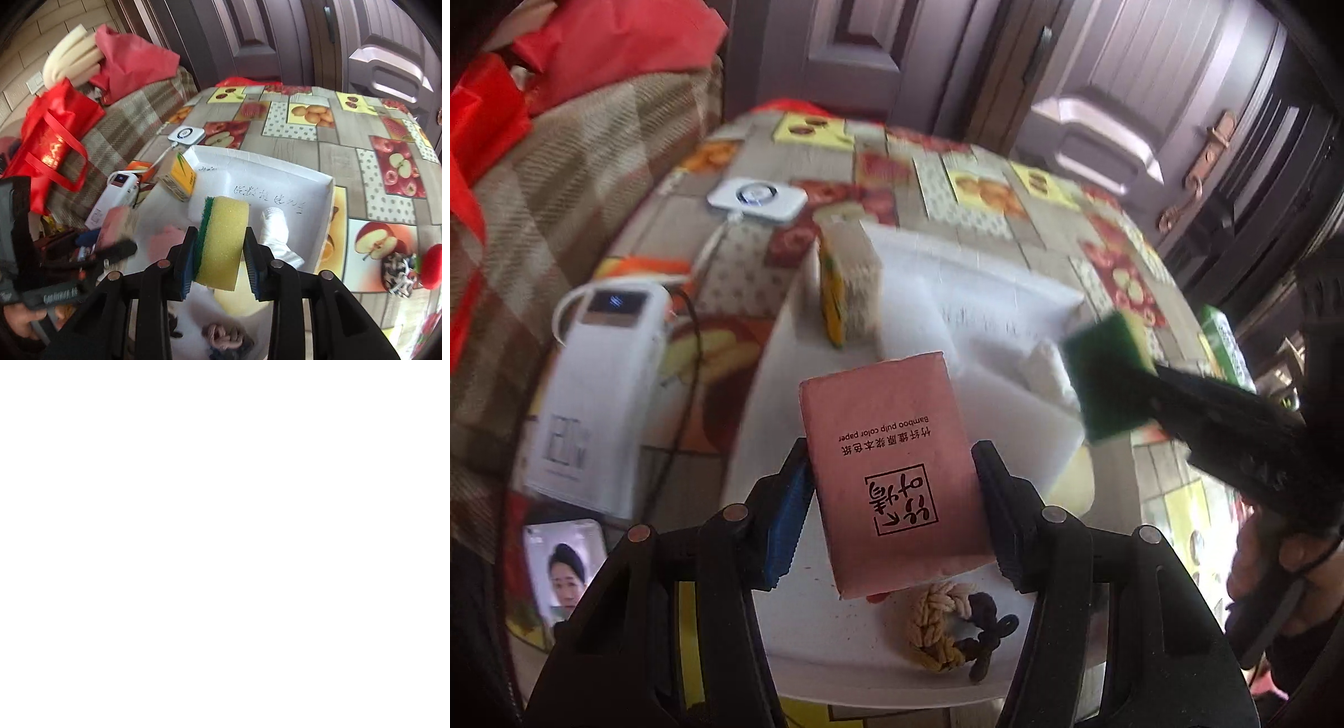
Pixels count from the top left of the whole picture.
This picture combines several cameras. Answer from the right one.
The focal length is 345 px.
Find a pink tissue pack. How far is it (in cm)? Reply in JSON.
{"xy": [891, 470], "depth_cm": 9.4}
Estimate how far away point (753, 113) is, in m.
0.435
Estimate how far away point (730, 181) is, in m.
0.304
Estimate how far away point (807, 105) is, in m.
0.635
